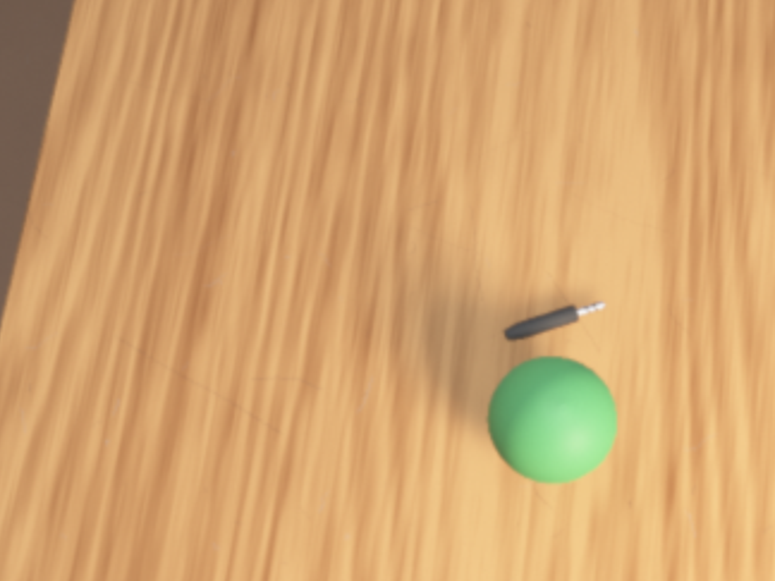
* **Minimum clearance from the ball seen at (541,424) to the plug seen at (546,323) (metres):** 0.021m
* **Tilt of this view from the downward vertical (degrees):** 16°
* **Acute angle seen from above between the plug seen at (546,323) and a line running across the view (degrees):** 19°
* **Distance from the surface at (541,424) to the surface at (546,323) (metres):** 0.074m
